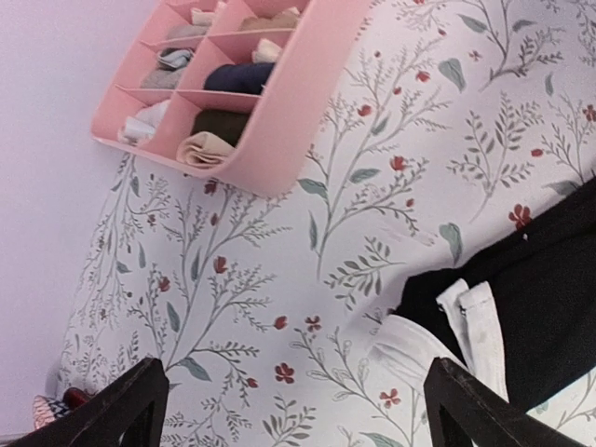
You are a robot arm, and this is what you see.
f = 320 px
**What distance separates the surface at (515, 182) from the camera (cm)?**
17.4 centimeters

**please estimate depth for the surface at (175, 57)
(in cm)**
28.4 centimeters

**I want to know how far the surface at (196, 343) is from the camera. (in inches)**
10.2 inches

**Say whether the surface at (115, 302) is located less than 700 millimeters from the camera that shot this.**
yep

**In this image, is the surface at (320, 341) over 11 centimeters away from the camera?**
yep

